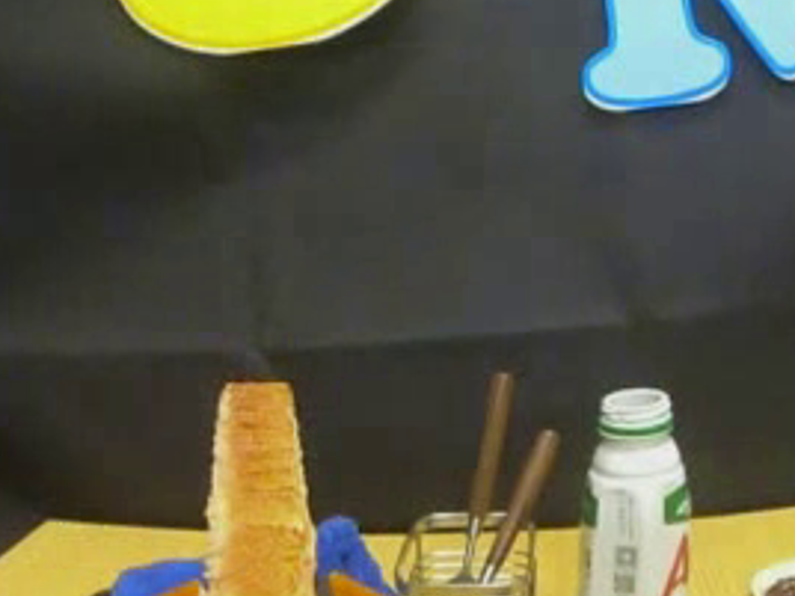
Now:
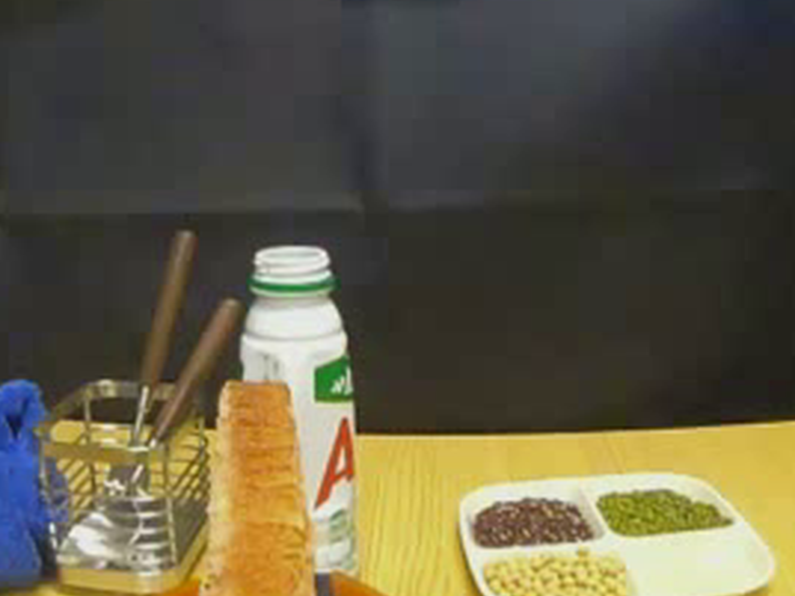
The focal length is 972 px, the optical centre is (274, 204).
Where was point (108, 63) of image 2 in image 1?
[370, 192]
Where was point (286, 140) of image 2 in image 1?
[548, 260]
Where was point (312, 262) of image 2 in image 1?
[655, 406]
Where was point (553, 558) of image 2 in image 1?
out of view
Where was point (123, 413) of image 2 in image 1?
[456, 541]
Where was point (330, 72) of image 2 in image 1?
[584, 192]
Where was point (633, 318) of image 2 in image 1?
out of view
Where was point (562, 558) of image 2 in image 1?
out of view
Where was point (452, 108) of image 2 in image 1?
[707, 216]
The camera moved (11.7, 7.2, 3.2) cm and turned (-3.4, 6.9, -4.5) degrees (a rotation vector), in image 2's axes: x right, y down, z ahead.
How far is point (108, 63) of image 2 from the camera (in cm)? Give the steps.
In image 1: (370, 192)
Lens distortion: too large to triangulate
Depth: about 75.6 cm
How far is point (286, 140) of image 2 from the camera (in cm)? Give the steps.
In image 1: (548, 260)
Lens distortion: too large to triangulate
Depth: about 73.2 cm
